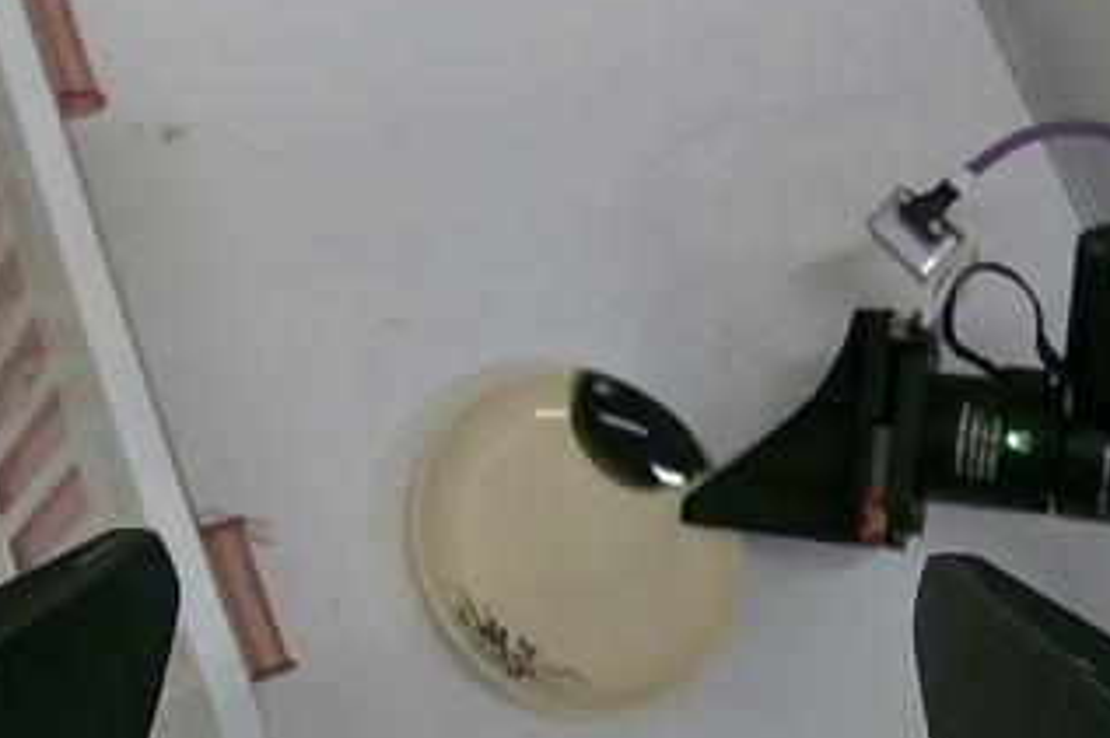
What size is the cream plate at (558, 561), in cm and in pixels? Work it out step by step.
Physical size ≈ 15.3 cm
Edges: (505, 374), (633, 707)
Size in the image = √((633 − 505)² + (707 − 374)²) = 357 px
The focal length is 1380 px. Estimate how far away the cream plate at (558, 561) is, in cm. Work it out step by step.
Depth = focal length × physical size ÷ size in the image = 1380 × 15.3 ÷ 357 = 59.1 cm
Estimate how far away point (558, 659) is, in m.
0.569
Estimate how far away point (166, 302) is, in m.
0.542
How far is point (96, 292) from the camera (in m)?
0.359
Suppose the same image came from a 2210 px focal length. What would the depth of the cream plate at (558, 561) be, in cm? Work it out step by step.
Depth = focal length × physical size ÷ size in the image = 2210 × 15.3 ÷ 357 = 94.7 cm
